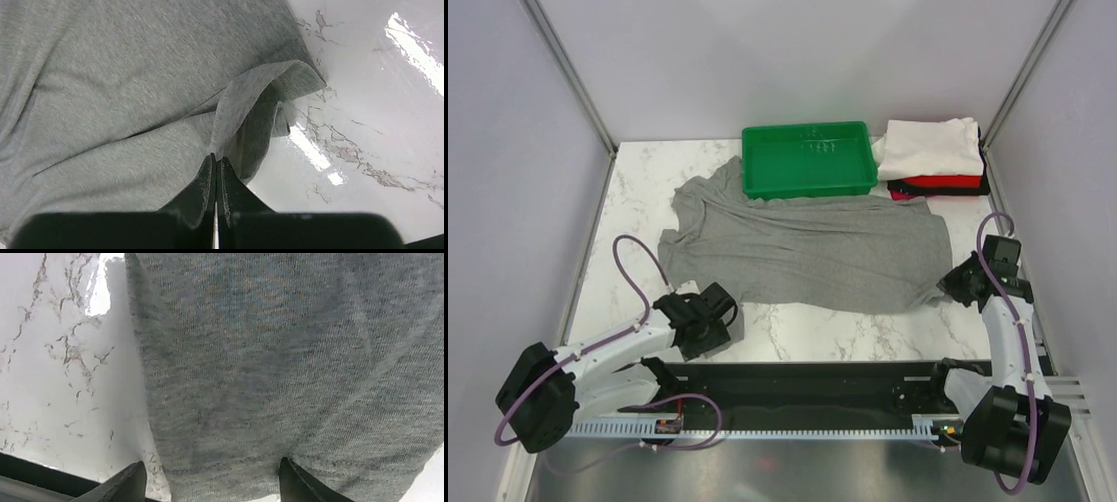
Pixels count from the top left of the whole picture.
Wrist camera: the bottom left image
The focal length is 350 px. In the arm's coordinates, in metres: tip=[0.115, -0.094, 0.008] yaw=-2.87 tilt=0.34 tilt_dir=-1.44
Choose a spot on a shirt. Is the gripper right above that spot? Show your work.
Shirt: at (298, 346)
Spot straight below the gripper: (210, 471)
Offset right in the picture: about 0.030 m
Offset up in the picture: about 0.056 m
Picture right, in the arm's axes = (cos(yaw), sin(yaw)) = (cos(-2.87), sin(-2.87)) = (-0.963, -0.268)
Picture up, in the arm's axes = (-sin(yaw), cos(yaw)) = (0.268, -0.963)
Move = offset right * picture right + offset up * picture up = 0.030 * (-0.963, -0.268) + 0.056 * (0.268, -0.963) = (-0.014, -0.062) m
New position = tip + move = (0.115, -0.094) + (-0.014, -0.062) = (0.101, -0.156) m
Distance to move = sqrt((-0.014)^2 + (-0.062)^2) = 0.064 m
Lined up (within 0.02 m)? 0.064 >= 0.02, so no
